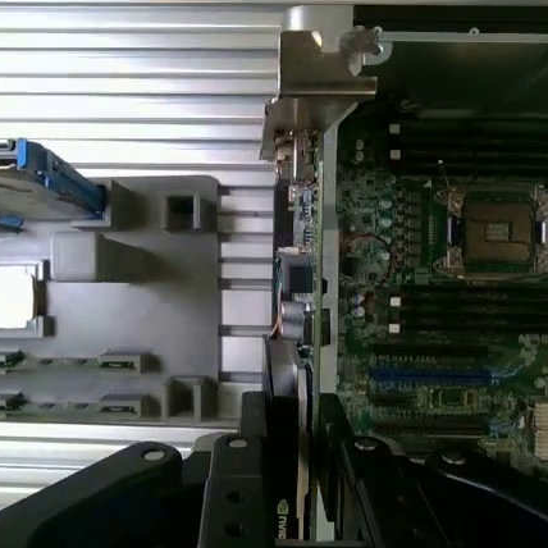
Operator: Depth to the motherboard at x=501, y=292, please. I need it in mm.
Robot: 400
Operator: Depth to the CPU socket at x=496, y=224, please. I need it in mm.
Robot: 401
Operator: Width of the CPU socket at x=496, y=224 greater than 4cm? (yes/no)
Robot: Yes.
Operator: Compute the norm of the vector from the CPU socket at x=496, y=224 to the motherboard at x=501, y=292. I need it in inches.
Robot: 2.1
